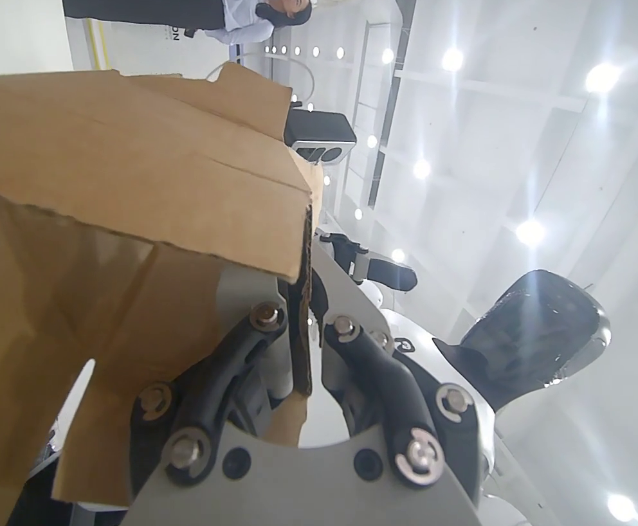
(1) Next, the distance between the surface at <54, 4> and the surface at <391, 272>.
Solution: ~679mm
(2) Length of the straight line joining the surface at <116, 44> and the surface at <296, 140>?
Solution: ~2971mm
(3) Depth estimate for the surface at <116, 44>, please.
Solution: ~2158mm
